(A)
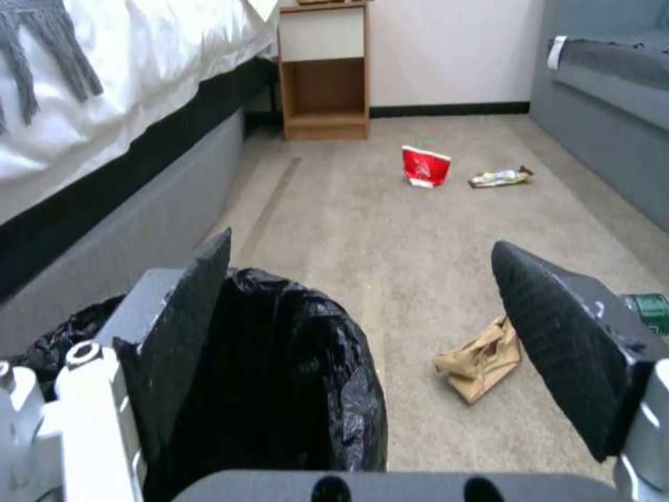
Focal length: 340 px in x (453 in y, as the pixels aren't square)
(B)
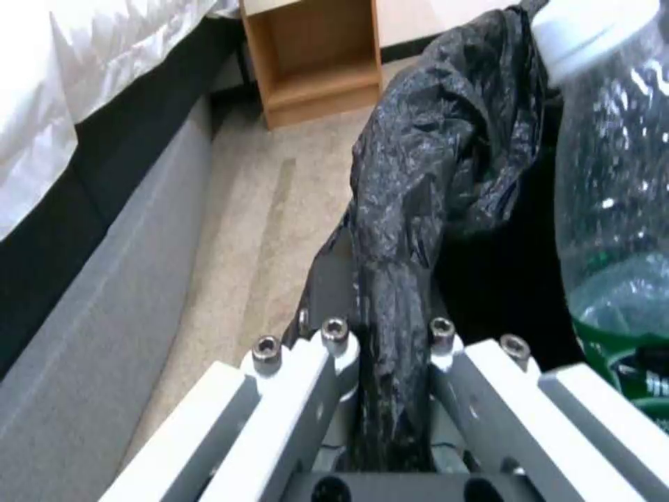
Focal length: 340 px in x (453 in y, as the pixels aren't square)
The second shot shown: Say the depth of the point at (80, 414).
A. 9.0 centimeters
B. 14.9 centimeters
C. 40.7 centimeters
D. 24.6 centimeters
C.
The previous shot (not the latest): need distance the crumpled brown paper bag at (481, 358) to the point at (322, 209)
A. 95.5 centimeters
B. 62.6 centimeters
B.
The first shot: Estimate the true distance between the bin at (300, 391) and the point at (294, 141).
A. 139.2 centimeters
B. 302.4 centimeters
A.
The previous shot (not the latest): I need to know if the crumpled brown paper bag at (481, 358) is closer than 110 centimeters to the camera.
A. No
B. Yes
B.
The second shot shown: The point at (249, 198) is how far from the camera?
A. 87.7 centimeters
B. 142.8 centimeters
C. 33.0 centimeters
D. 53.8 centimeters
A.
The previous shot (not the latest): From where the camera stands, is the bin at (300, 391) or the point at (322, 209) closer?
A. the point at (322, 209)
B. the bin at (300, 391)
B.
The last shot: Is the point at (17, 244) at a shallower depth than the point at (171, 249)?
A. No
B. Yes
B.
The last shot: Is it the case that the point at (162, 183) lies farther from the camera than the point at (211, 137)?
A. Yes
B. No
B.
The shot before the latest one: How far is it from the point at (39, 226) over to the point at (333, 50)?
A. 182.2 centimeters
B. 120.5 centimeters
B.
